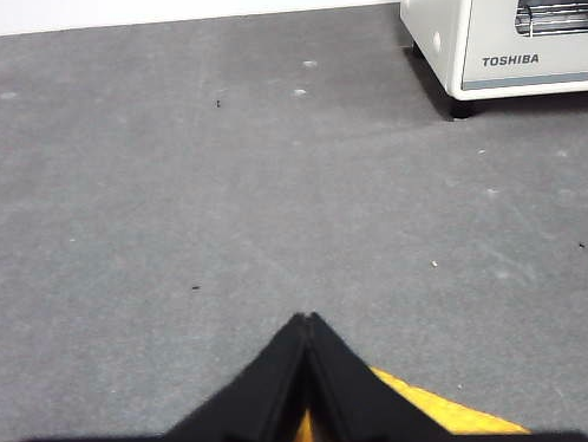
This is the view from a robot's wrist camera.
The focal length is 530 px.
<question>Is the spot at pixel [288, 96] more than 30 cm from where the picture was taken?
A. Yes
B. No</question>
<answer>A</answer>
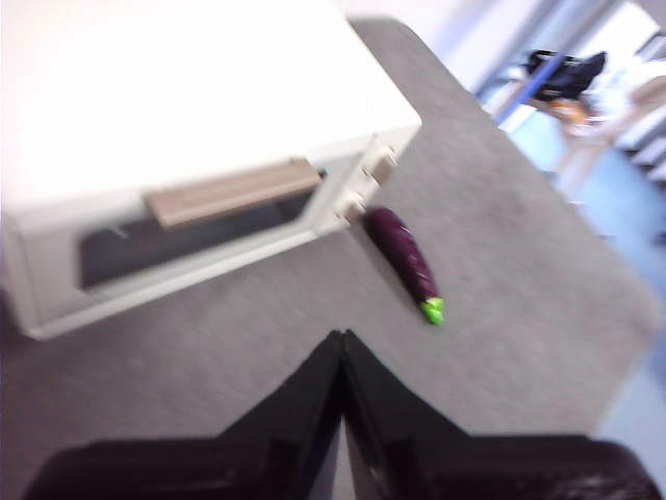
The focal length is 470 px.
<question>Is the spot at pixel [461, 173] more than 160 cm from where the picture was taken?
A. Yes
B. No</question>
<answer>B</answer>
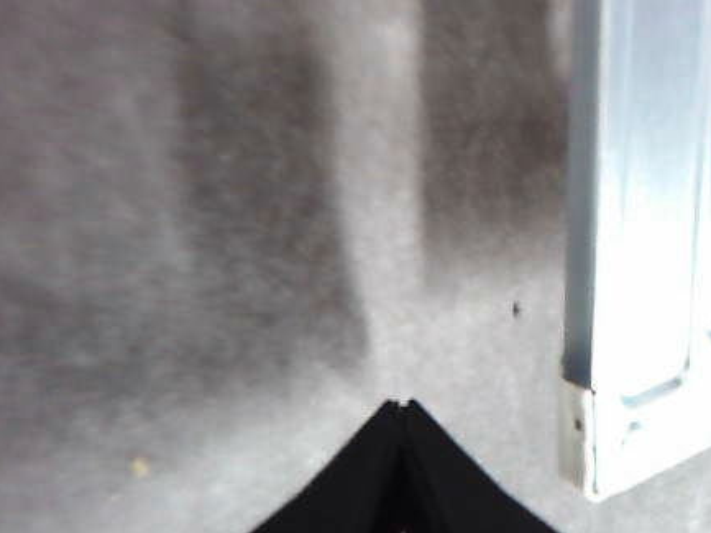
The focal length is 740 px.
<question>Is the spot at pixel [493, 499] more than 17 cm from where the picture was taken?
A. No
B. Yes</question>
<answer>A</answer>
